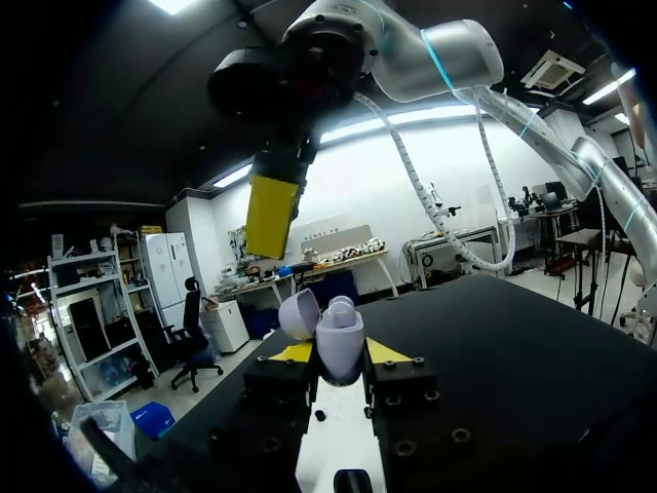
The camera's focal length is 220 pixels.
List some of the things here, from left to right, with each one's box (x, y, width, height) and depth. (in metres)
white refrigerator: [141, 232, 53, 97]; 2.409 m
black office chair: [164, 277, 60, 116]; 1.735 m
white drawer cabinet: [200, 301, 49, 51]; 2.305 m

